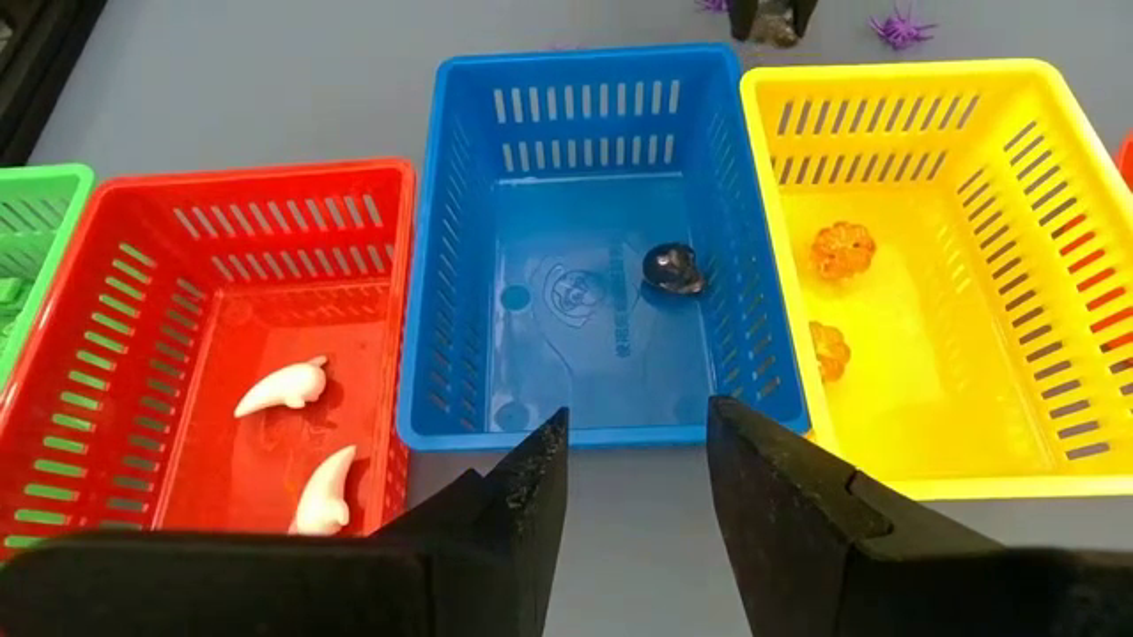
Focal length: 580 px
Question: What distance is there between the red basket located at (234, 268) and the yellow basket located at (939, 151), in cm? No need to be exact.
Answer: 29 cm.

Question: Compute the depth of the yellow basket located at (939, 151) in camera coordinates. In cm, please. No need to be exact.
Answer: 23 cm.

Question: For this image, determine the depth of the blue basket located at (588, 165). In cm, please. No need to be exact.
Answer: 26 cm.

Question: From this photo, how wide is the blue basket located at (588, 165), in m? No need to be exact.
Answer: 0.11 m.

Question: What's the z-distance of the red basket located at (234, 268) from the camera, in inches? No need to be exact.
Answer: 9 in.

